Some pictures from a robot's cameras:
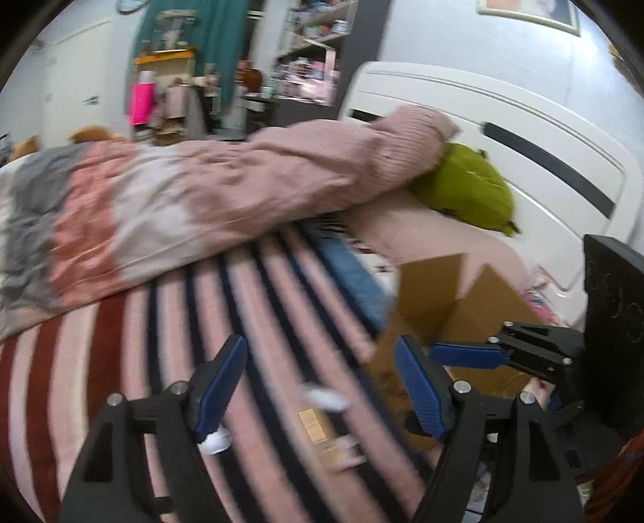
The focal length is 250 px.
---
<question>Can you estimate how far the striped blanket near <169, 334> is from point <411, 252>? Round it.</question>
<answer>48 cm</answer>
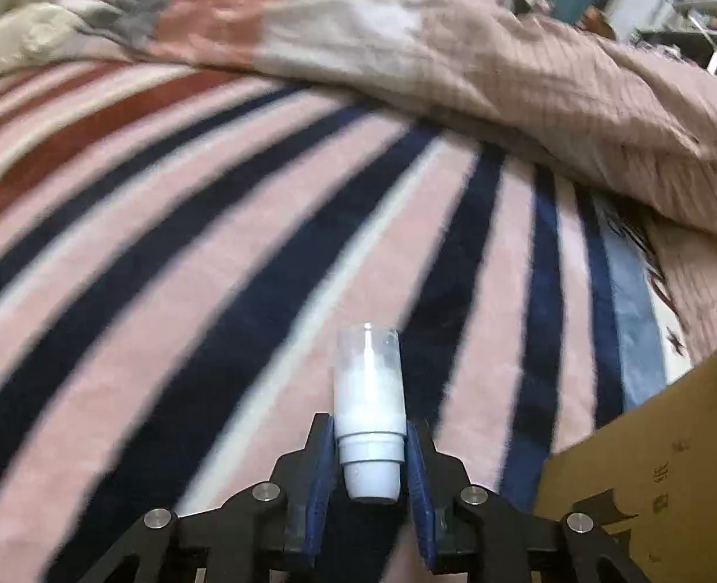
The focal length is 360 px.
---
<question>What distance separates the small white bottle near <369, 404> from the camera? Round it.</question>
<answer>11 cm</answer>
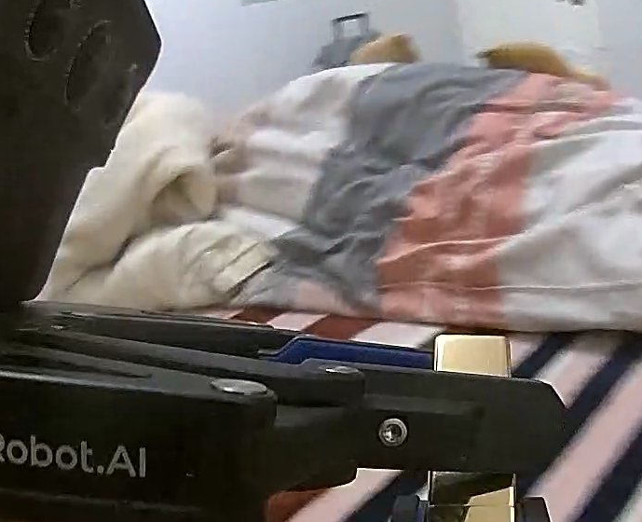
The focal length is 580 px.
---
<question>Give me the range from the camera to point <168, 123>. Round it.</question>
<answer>87 cm</answer>
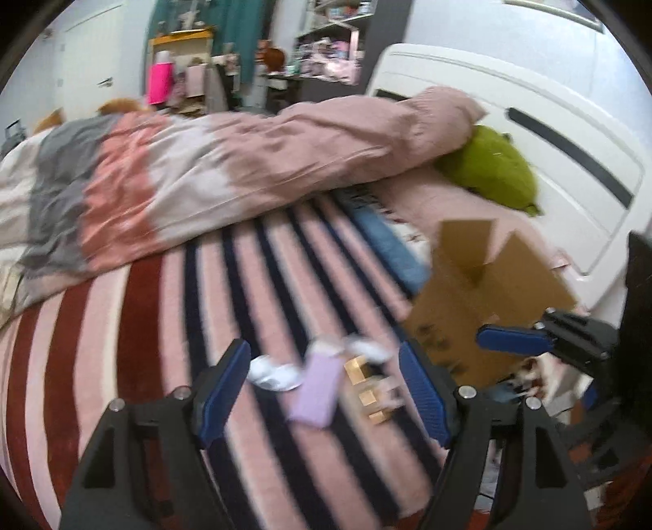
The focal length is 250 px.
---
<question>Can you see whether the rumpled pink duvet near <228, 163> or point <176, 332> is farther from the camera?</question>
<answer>The rumpled pink duvet near <228, 163></answer>
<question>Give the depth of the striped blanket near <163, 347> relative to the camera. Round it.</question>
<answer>27 cm</answer>
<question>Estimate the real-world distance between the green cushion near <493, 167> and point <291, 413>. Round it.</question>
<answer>73 cm</answer>
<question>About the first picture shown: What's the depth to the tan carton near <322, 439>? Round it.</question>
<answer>25 cm</answer>
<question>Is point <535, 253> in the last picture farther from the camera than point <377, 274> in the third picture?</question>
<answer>No</answer>
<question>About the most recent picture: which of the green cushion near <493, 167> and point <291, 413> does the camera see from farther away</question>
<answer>The green cushion near <493, 167></answer>
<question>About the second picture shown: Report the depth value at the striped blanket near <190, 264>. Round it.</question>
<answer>16 cm</answer>
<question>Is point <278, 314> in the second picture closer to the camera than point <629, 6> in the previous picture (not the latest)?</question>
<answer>Yes</answer>
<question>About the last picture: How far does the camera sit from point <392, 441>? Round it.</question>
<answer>23 cm</answer>
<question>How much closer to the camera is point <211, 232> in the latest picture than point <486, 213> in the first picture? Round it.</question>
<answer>10 cm</answer>
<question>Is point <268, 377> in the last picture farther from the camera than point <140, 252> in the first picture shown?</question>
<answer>No</answer>
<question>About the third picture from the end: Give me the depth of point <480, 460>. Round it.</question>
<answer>13 cm</answer>
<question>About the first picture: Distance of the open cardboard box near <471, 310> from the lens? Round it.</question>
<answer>30 cm</answer>
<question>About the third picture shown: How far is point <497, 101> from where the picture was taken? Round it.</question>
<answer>73 cm</answer>
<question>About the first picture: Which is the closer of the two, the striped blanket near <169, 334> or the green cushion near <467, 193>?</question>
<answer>The striped blanket</answer>
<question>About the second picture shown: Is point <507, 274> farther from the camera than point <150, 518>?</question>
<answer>Yes</answer>
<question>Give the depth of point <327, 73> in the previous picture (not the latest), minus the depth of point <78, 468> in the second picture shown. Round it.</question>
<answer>79 cm</answer>
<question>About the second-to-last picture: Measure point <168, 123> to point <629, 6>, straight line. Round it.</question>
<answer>268 cm</answer>
